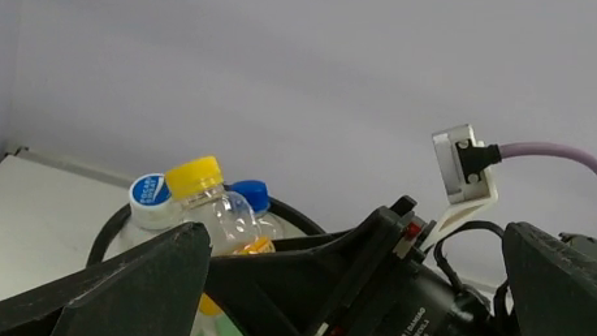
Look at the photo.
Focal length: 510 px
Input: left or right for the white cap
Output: The white cap lies to the gripper's left.
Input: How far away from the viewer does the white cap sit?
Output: The estimated depth of the white cap from the camera is 321 millimeters.
